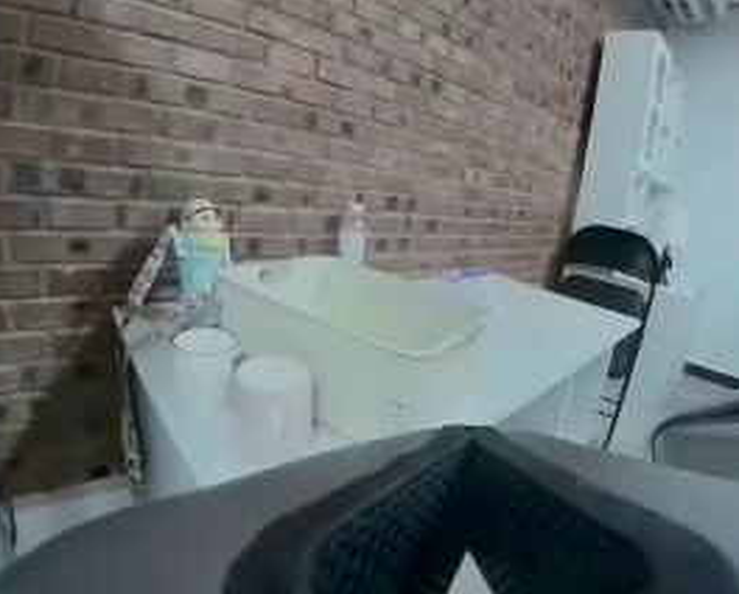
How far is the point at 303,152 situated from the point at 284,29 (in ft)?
0.888

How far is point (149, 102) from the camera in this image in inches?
27.49

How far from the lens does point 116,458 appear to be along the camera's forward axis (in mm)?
869

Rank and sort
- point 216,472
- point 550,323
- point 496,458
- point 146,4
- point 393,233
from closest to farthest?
point 496,458
point 216,472
point 146,4
point 550,323
point 393,233

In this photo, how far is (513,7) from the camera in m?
1.172

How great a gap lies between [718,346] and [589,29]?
2.180m

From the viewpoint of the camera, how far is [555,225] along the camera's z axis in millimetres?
1792

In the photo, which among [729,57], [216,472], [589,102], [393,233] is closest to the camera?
[216,472]

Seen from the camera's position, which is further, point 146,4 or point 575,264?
point 575,264

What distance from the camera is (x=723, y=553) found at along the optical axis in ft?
0.154

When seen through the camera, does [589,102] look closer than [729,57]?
Yes

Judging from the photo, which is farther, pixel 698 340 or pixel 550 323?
pixel 698 340

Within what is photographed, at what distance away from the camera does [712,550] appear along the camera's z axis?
0.048 metres

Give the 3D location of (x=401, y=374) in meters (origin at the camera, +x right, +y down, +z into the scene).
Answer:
(0.032, 0.080, 0.443)

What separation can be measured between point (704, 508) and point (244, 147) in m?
0.911

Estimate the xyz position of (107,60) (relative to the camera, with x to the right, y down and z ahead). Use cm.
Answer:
(-46.8, -38.0, 62.7)

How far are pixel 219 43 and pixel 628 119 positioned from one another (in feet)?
5.438

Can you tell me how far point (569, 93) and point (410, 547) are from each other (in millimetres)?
1926

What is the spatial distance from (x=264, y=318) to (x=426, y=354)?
0.743ft

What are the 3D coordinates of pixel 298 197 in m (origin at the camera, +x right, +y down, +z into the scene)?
(-0.167, -0.222, 0.959)

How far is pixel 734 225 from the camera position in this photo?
2042 millimetres

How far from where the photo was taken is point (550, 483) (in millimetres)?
78

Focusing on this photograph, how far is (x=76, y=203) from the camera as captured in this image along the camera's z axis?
68.6 centimetres
